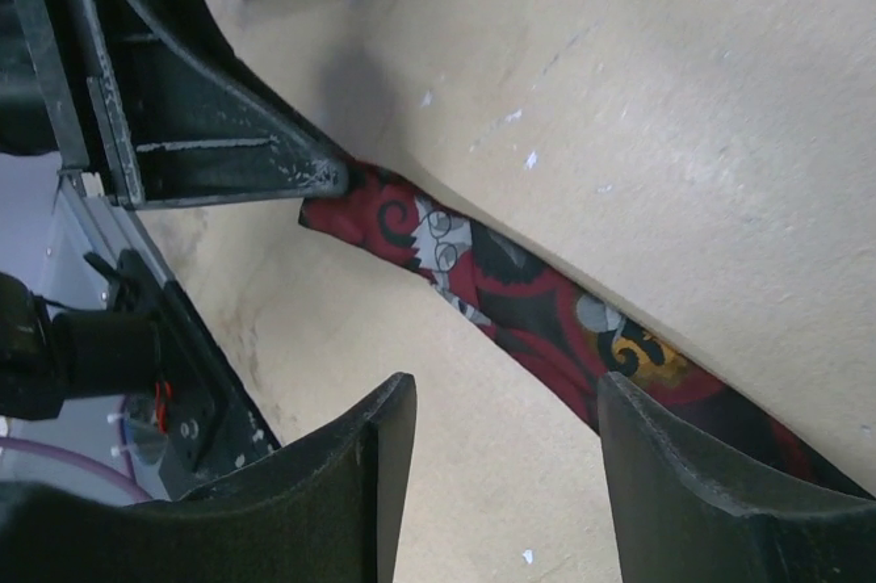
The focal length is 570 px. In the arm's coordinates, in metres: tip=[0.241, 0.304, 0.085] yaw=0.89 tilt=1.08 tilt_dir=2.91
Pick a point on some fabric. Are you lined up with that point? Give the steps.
Fabric: pixel (561, 331)
Spot straight below the gripper: (635, 369)
Offset right in the image ≈ -0.024 m
Offset up in the image ≈ 0.014 m
Image right, in the arm's axes = (cos(yaw), sin(yaw)) = (cos(0.89), sin(0.89)) = (0.629, 0.777)
Image up, in the arm's axes = (-sin(yaw), cos(yaw)) = (-0.777, 0.629)
Move = offset right · image right + offset up · image up = -0.024 · (0.629, 0.777) + 0.014 · (-0.777, 0.629) = (-0.026, -0.010) m
Target = tip + move = (0.241, 0.304) + (-0.026, -0.010) = (0.215, 0.294) m
Distance to move = √((-0.026)² + (-0.010)²) = 0.028 m
Lined up (within 0.02 m)? 0.028 ≥ 0.02, so no
